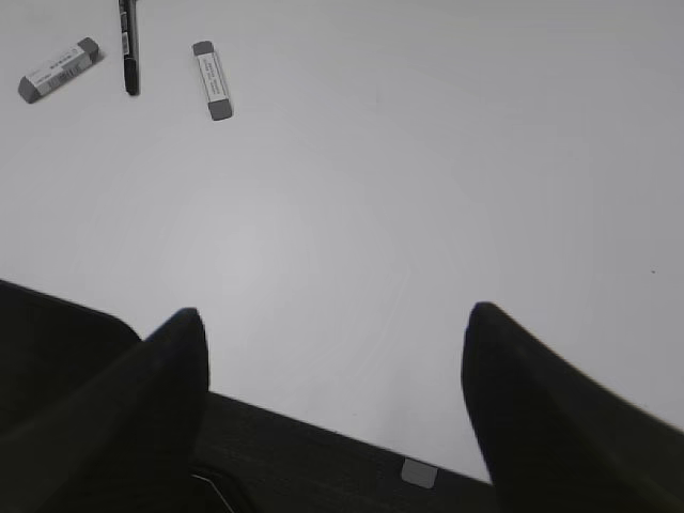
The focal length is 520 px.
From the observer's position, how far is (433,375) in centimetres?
31.4

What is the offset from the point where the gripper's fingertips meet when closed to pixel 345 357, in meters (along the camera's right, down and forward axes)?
(0.002, 0.047, 0.195)

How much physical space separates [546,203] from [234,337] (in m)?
0.228

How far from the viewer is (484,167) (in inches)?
14.74

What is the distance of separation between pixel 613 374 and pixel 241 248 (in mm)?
243

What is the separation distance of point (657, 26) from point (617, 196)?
17.4 centimetres

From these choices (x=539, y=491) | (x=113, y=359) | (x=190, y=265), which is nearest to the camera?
(x=539, y=491)

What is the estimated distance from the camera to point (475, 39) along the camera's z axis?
42.3 cm

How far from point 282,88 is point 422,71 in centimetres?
10.9

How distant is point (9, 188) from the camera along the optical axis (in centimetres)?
35.3

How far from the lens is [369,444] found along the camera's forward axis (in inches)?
11.77

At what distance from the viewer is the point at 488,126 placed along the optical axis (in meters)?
0.389

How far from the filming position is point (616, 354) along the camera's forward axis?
324 mm

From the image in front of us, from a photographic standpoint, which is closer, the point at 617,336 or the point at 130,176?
the point at 617,336

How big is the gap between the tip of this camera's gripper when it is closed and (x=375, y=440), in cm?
20.0

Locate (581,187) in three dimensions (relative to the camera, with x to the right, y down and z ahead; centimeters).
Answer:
(16.7, -3.5, 37.1)

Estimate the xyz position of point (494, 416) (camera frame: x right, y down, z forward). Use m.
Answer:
(0.030, 0.035, 0.104)

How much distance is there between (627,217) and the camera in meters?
0.363

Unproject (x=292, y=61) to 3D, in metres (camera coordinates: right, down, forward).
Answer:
(-0.040, -0.135, 0.406)

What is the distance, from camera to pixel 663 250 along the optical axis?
1.160 feet

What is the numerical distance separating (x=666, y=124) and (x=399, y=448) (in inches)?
12.16

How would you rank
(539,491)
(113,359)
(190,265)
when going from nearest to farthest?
(539,491), (113,359), (190,265)

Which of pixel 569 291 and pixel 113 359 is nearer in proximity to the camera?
pixel 113 359

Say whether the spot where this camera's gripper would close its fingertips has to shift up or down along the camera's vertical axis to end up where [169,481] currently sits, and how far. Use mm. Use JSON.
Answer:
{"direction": "down", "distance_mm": 19}

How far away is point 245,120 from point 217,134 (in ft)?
0.074

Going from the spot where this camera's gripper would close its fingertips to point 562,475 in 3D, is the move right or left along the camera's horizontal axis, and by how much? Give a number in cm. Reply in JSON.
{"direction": "right", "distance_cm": 3.3}

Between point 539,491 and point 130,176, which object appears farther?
point 130,176
